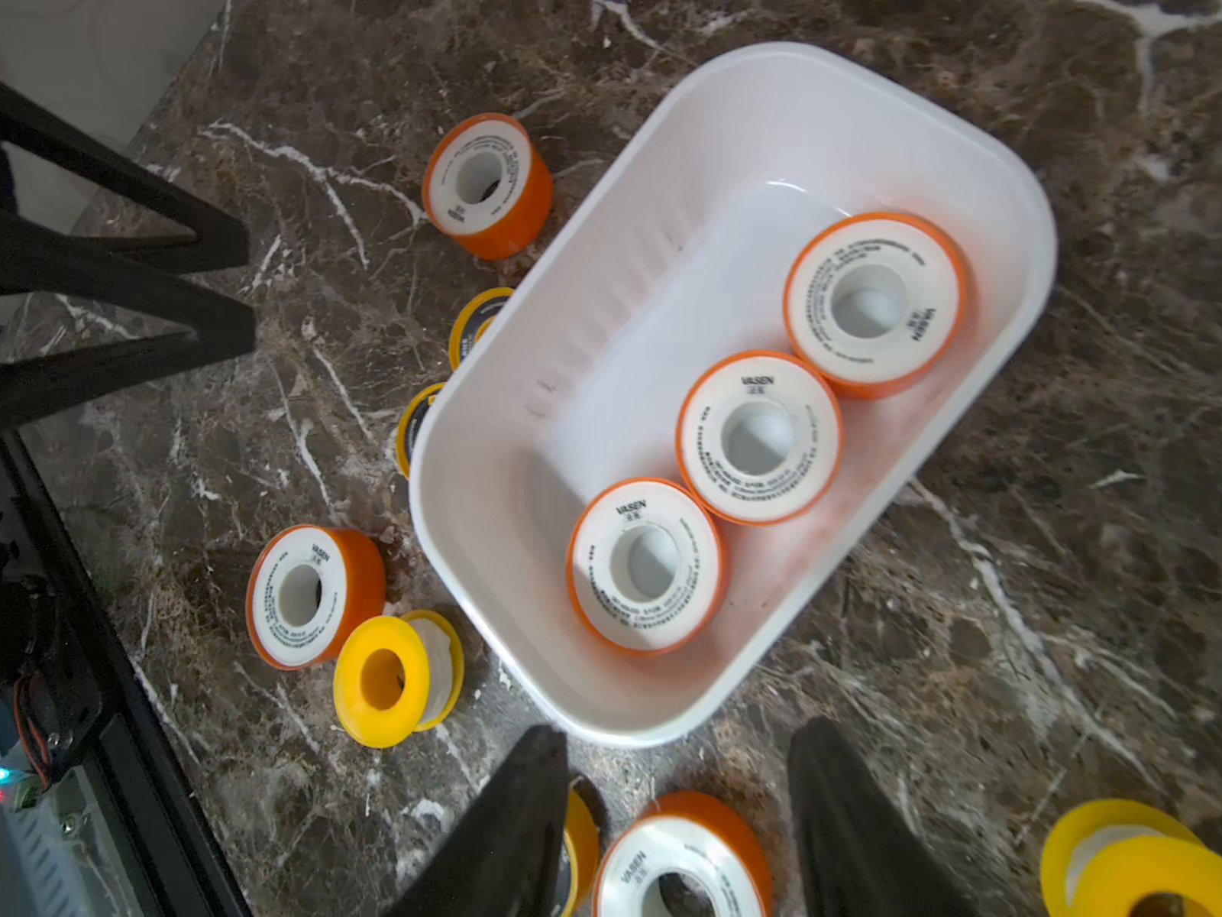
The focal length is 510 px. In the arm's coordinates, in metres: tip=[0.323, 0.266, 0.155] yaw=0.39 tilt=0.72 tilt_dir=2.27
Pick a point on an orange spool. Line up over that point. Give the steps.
Orange spool: pixel (686, 863)
Spot straight below the gripper: (740, 674)
Gap right in the image ≈ -0.029 m
Gap up in the image ≈ -0.074 m
Image right, in the arm's axes = (cos(yaw), sin(yaw)) = (cos(0.39), sin(0.39)) = (0.925, 0.380)
Image up, in the arm's axes = (-sin(yaw), cos(yaw)) = (-0.380, 0.925)
Move = gap right × image right + gap up × image up = -0.029 × (0.925, 0.380) + (-0.074) × (-0.380, 0.925) = (0.001, -0.079) m
Target = tip + move = (0.323, 0.266) + (0.001, -0.079) = (0.324, 0.187) m
Distance to move = √(0.001² + (-0.079)²) = 0.079 m
Lined up before moving (within 0.02 m)? 0.079 ≥ 0.02, so no
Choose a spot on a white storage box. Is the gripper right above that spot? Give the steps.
White storage box: pixel (495, 413)
Spot straight below the gripper: (740, 674)
Gap right in the image ≈ -0.118 m
Gap up in the image ≈ 0.098 m
Image right, in the arm's axes = (cos(yaw), sin(yaw)) = (cos(0.39), sin(0.39)) = (0.925, 0.380)
Image up, in the arm's axes = (-sin(yaw), cos(yaw)) = (-0.380, 0.925)
Move = gap right × image right + gap up × image up = -0.118 × (0.925, 0.380) + 0.098 × (-0.380, 0.925) = (-0.146, 0.046) m
Target = tip + move = (0.323, 0.266) + (-0.146, 0.046) = (0.177, 0.312) m
Distance to move = √((-0.146)² + 0.046²) = 0.153 m
Lined up (within 0.02 m)? 0.153 ≥ 0.02, so no
